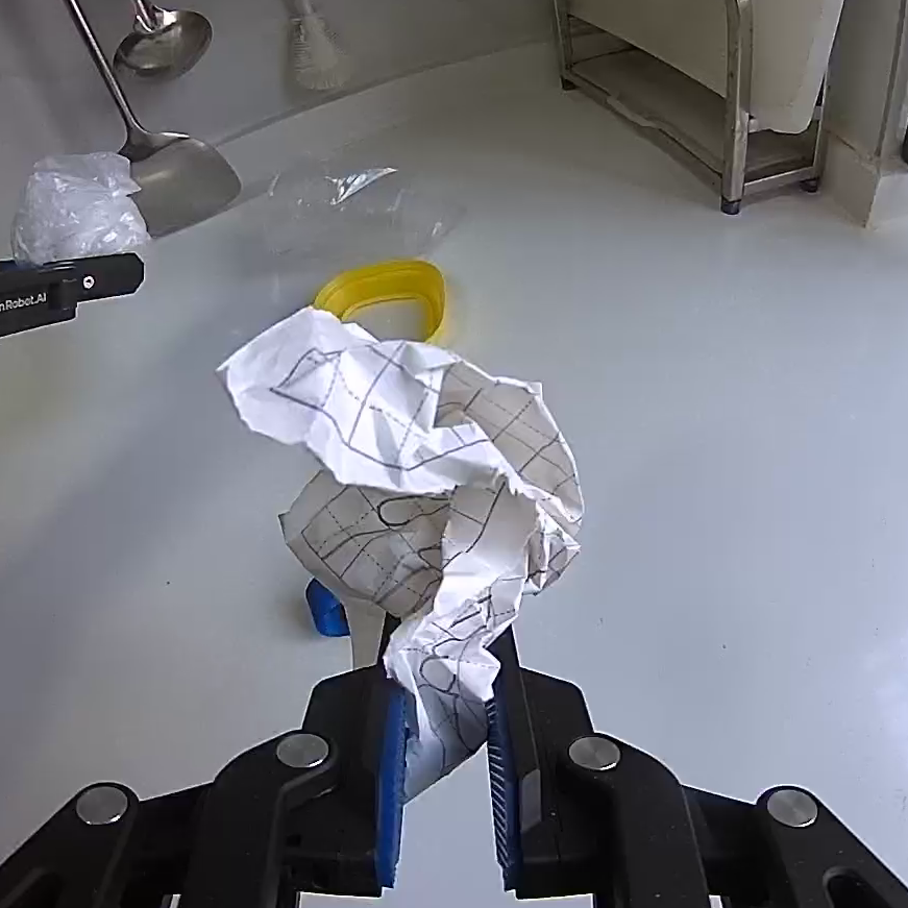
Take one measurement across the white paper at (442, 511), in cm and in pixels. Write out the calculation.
Physical size ≈ 5.0 cm
Edge pixels: (313, 574), (569, 451)
Size in the image = sqrt((569 - 313)^2 + (574 - 451)^2) = 284 px
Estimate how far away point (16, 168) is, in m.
0.384
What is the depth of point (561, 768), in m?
0.074
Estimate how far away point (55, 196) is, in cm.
22.2
